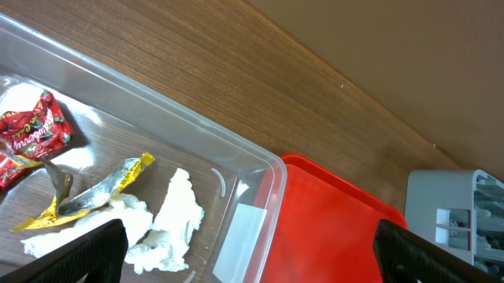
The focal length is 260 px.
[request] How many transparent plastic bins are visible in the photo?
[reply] There is one transparent plastic bin visible.
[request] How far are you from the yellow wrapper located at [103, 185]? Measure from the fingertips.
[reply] 20.0 cm
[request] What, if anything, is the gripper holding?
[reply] The gripper is not holding anything.
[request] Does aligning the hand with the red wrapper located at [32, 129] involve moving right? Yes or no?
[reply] No
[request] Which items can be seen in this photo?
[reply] Clear bin, red wrapper, yellow and silver wrapper, crumpled white tissue, red container, grey plastic object, wooden surface, black gripper fingers
